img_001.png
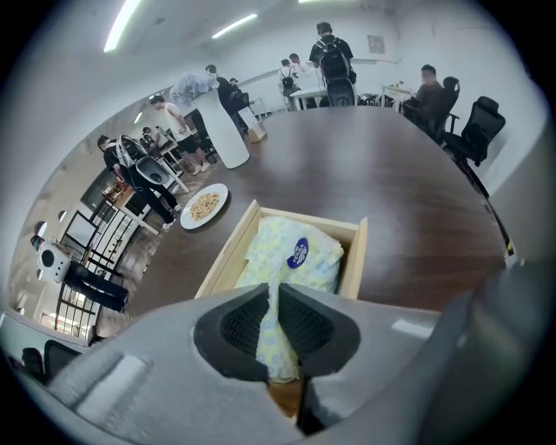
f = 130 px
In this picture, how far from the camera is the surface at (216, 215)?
About 29.8 cm.
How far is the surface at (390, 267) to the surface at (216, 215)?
About 34.3 cm.
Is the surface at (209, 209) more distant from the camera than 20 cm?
Yep.
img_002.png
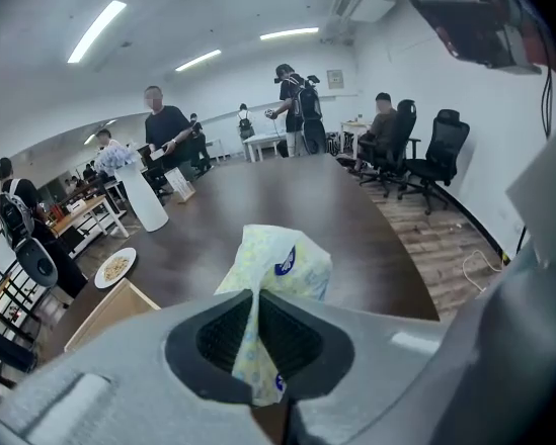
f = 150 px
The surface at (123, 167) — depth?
About 29.3 cm.
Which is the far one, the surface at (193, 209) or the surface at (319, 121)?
The surface at (319, 121).
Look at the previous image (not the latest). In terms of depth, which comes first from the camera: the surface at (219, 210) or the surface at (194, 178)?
The surface at (219, 210).
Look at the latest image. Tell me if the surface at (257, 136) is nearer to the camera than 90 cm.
Nope.
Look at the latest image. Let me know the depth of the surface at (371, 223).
About 34.0 cm.
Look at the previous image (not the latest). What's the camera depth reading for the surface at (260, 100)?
About 359.3 cm.
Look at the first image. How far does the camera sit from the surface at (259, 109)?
About 389.5 cm.
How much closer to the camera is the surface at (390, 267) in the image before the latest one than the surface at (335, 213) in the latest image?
24.9 cm.
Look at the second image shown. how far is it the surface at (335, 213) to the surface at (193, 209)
About 47.4 cm.
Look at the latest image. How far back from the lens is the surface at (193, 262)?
About 30.5 cm.
